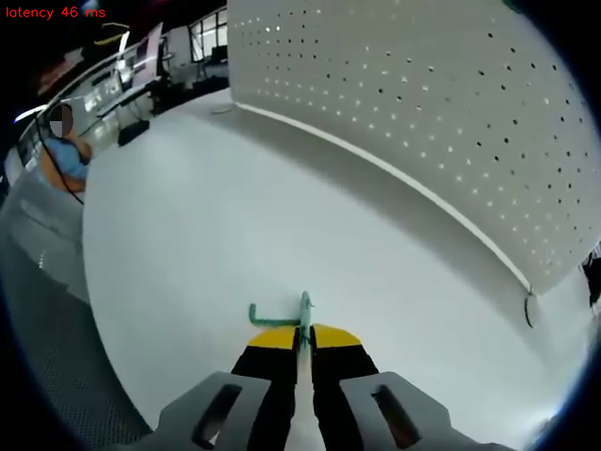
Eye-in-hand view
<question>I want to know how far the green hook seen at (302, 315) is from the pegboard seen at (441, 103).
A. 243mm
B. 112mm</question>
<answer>A</answer>
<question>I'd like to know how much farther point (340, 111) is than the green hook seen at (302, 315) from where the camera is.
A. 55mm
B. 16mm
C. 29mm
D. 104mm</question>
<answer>D</answer>
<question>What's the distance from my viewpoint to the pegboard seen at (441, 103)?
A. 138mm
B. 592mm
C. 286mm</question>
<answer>A</answer>
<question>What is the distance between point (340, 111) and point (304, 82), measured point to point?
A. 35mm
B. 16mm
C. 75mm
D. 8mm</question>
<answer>C</answer>
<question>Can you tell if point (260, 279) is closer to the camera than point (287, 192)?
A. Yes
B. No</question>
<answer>A</answer>
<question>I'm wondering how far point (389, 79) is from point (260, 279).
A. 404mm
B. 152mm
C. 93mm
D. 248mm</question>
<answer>D</answer>
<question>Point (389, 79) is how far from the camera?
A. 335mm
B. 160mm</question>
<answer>B</answer>
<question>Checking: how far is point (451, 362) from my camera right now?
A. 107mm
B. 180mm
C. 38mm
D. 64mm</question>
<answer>A</answer>
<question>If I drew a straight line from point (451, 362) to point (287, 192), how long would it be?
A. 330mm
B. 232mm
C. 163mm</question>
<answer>B</answer>
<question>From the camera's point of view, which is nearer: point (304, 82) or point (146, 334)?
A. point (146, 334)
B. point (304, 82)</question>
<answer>A</answer>
